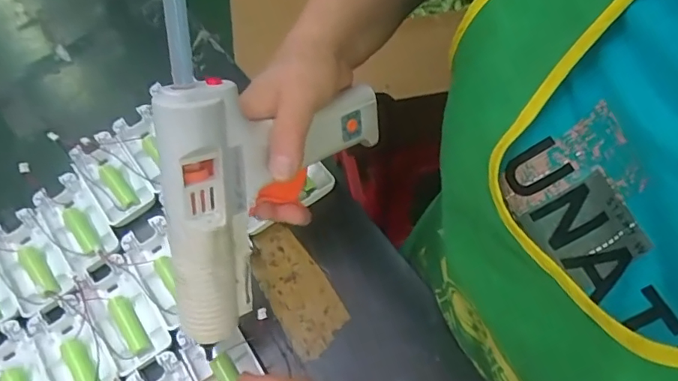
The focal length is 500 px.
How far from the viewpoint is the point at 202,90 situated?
0.28 m

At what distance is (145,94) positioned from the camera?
50.2cm

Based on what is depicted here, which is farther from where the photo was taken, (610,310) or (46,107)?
(46,107)

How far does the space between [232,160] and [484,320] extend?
0.18 m

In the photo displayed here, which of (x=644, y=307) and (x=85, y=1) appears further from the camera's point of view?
(x=85, y=1)

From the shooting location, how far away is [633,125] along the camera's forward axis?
221mm

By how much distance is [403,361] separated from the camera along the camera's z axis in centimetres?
37.5

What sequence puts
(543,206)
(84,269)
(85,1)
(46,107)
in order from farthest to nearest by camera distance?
(85,1) → (46,107) → (84,269) → (543,206)

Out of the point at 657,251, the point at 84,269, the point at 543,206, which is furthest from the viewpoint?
the point at 84,269

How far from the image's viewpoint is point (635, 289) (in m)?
0.22

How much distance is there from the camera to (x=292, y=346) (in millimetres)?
390

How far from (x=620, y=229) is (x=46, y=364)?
1.317ft

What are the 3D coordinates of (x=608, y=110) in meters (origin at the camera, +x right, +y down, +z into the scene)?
(0.127, -0.037, 0.234)

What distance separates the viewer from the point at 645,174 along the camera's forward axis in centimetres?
21.7

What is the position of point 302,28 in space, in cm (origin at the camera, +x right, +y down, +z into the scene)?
(-2.5, -11.0, 33.9)

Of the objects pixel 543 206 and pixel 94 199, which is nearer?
pixel 543 206

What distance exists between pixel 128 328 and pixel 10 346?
9.5cm

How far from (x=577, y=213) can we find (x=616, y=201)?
0.02 metres

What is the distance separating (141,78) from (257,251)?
0.23m

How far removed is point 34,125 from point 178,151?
0.32 meters

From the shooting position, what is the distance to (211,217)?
0.999ft

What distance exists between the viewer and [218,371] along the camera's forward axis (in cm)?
36.7

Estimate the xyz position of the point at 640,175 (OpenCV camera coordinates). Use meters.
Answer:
(0.133, -0.006, 0.220)
